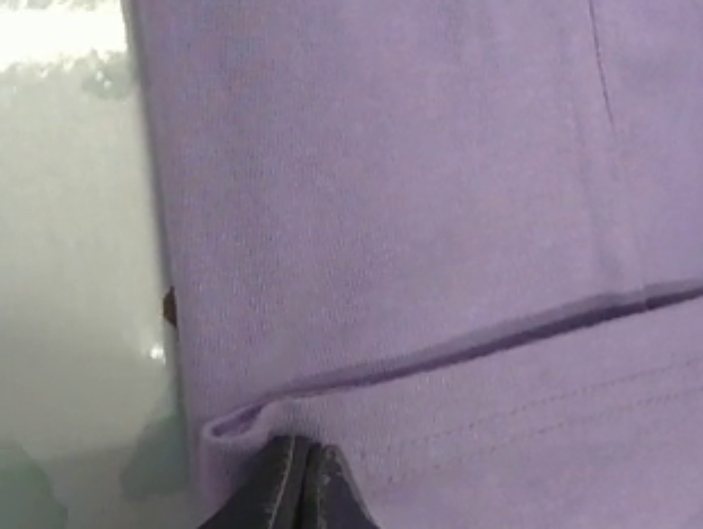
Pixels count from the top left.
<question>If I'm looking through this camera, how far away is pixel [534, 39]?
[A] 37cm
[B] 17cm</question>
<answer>[B]</answer>
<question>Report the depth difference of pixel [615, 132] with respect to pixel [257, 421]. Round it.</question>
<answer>4cm</answer>
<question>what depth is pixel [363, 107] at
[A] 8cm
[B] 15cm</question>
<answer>[B]</answer>
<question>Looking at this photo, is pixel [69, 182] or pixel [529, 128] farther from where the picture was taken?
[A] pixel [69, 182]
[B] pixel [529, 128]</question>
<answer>[B]</answer>
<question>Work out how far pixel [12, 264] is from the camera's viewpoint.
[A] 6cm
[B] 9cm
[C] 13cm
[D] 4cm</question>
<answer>[C]</answer>
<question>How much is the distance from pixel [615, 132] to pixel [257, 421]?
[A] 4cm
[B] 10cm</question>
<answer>[B]</answer>
